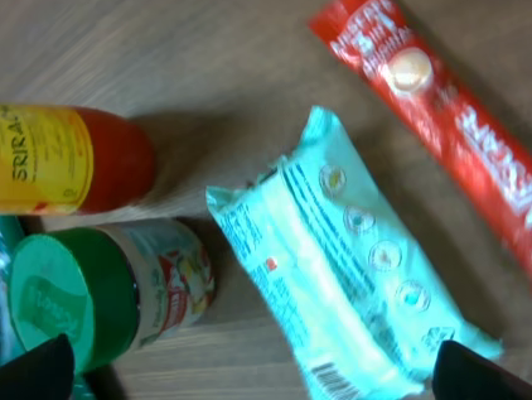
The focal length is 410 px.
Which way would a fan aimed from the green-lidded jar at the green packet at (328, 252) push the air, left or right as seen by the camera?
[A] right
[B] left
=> A
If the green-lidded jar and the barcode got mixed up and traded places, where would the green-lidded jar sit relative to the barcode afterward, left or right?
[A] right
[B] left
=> A
